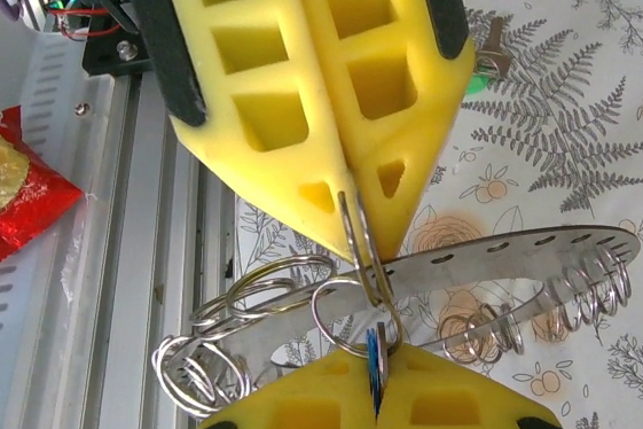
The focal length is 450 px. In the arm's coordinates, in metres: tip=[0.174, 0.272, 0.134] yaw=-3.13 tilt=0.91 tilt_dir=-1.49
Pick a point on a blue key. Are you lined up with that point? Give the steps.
Blue key: at (375, 350)
Spot straight below the gripper: (397, 397)
Error right in the picture ≈ 0.001 m
Error up in the picture ≈ 0.002 m
Picture right, in the arm's axes = (cos(yaw), sin(yaw)) = (cos(-3.13), sin(-3.13)) = (-1.000, -0.012)
Picture up, in the arm's axes = (-sin(yaw), cos(yaw)) = (0.012, -1.000)
Move = error right * picture right + error up * picture up = 0.001 * (-1.000, -0.012) + 0.002 * (0.012, -1.000) = (-0.001, -0.002) m
New position = tip + move = (0.174, 0.272) + (-0.001, -0.002) = (0.173, 0.270) m
Length of the move = sqrt((-0.001)^2 + (-0.002)^2) = 0.002 m
Lined up (within 0.02 m)? 0.002 < 0.02, so yes
